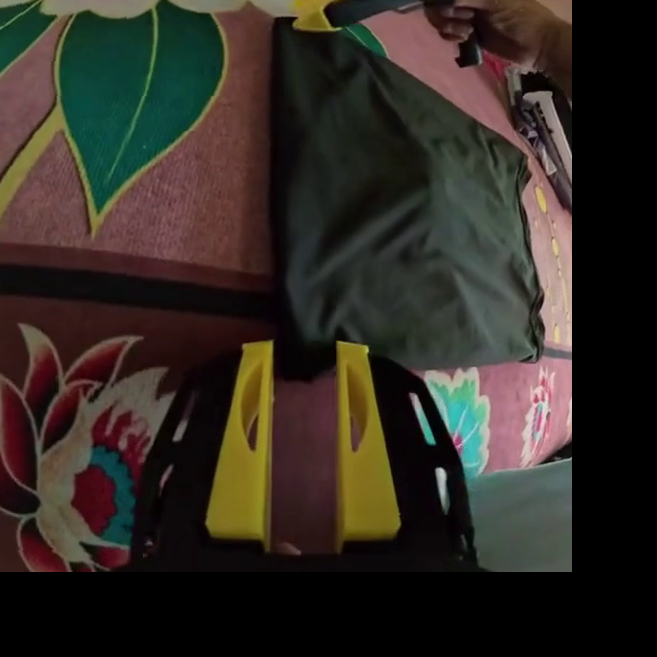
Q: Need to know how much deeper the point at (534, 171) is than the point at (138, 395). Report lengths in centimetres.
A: The point at (534, 171) is 36.3 centimeters farther back.
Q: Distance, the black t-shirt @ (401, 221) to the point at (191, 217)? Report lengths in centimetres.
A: Close to 17.1 centimeters.
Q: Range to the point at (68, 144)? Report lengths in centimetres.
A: It's about 16.4 centimeters away.
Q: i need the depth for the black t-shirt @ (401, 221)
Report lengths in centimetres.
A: About 25.6 centimeters.
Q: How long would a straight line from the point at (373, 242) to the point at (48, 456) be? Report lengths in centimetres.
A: 27.0 centimeters
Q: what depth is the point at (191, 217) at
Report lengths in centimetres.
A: Roughly 19.3 centimeters from the viewpoint.
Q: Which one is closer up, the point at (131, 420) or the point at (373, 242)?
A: Pretty sure it's the point at (131, 420).
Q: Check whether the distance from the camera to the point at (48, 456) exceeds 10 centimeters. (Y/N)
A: Y
